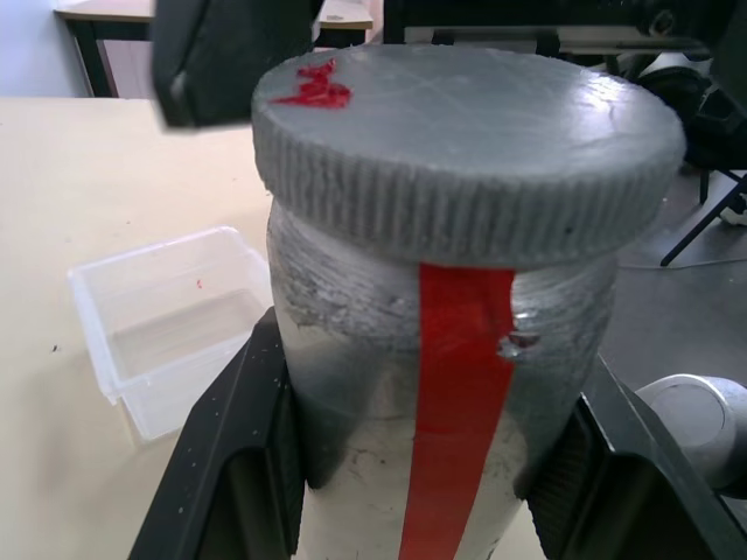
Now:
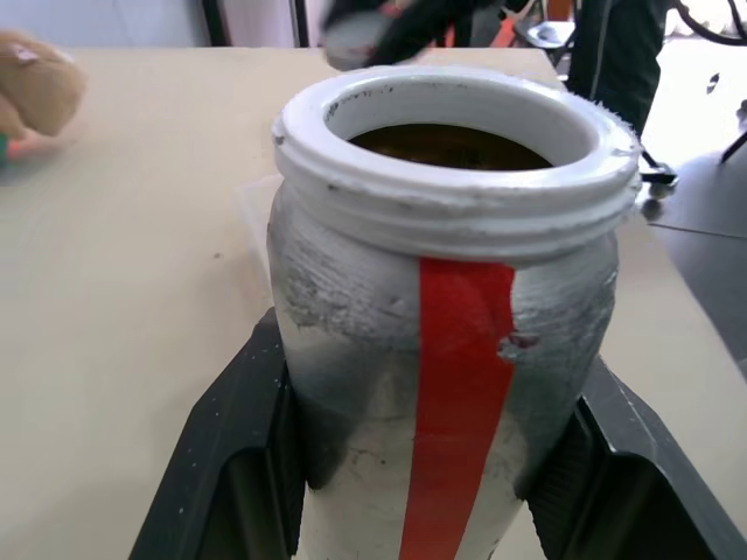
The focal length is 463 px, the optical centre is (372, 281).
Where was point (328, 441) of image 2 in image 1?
on the gripper
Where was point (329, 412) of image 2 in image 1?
on the gripper
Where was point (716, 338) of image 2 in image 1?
hidden
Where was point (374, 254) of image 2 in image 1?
moved
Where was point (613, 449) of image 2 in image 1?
on the gripper
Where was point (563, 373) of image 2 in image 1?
on the gripper
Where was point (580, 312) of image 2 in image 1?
on the gripper
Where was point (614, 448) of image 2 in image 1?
on the gripper
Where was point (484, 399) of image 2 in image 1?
on the gripper
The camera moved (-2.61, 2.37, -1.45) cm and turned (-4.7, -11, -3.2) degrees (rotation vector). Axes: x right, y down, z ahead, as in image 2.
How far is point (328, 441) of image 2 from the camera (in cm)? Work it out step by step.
Same point in image 1: it moves with the camera, so can't triangulate
Depth: about 6.4 cm
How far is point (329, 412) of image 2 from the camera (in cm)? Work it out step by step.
Same point in image 1: it moves with the camera, so can't triangulate
Depth: about 6.1 cm
